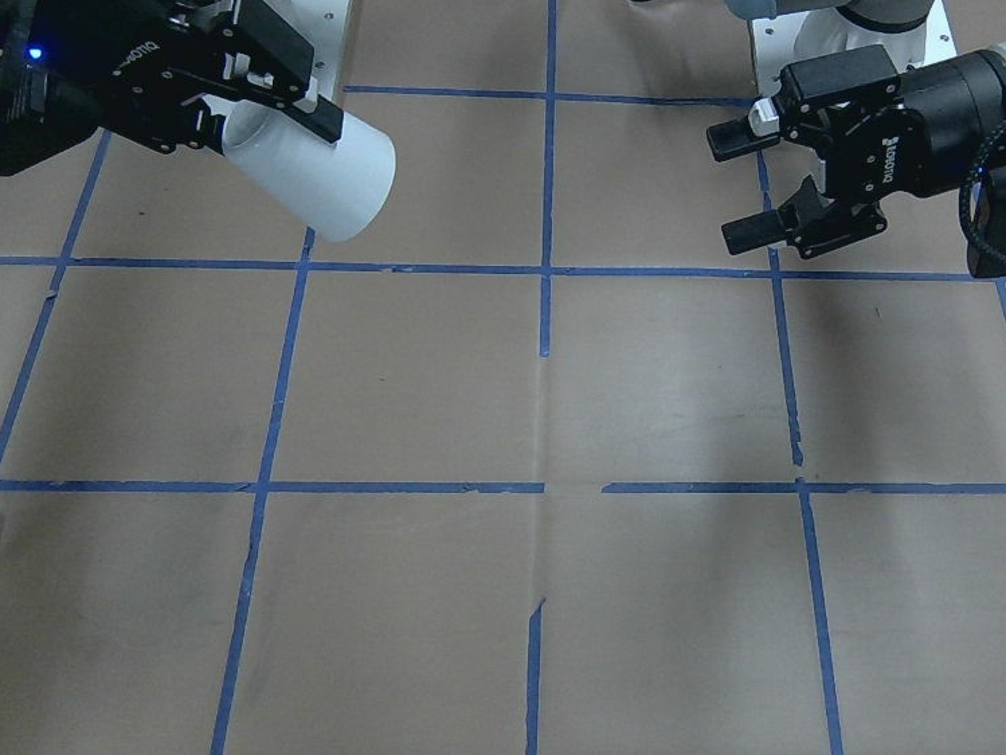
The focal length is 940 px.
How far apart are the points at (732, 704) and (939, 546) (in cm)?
23.8
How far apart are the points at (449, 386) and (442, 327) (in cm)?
6.8
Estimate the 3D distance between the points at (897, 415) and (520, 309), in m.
0.385
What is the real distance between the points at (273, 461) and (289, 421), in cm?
4.1
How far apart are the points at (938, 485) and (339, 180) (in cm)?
60.2
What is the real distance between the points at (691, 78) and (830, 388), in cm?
42.2
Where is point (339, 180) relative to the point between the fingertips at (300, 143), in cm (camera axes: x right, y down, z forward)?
2.7, 2.5, -1.0
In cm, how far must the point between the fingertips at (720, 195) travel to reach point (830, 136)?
7.7
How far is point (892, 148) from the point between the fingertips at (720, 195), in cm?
10.3
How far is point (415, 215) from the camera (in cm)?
99.5
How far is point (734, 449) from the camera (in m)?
0.876
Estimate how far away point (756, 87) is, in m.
1.099
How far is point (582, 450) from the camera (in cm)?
87.1
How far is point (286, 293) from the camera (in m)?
0.943
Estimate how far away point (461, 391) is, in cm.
89.8
